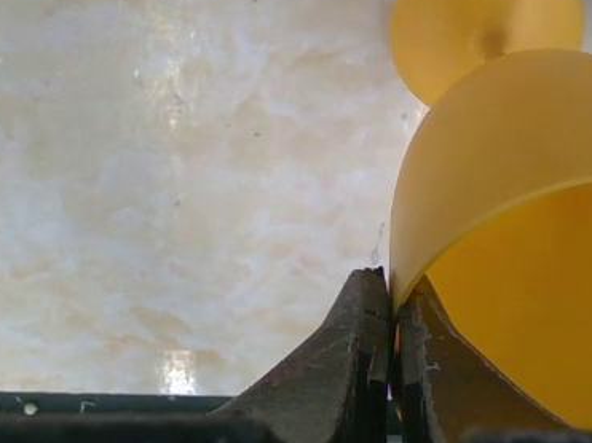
Which one is farther, camera-wise: the point at <415, 254> or the point at <169, 163>?
A: the point at <415, 254> B: the point at <169, 163>
Answer: B
Which one is farther, camera-wise: the point at <296, 397> or the point at <248, 40>?
A: the point at <248, 40> B: the point at <296, 397>
Answer: A
Which one is farther, camera-wise: the point at <468, 66> or the point at <123, 150>?
A: the point at <123, 150> B: the point at <468, 66>
Answer: A
distance from camera to the point at <139, 164>?
A: 12.2in B: 39.2in C: 6.8in D: 21.9in
Answer: A
Q: distance between the point at <139, 164> and the point at <169, 163>?
A: 4.3in B: 2.1in C: 1.0in D: 0.5in
Answer: D
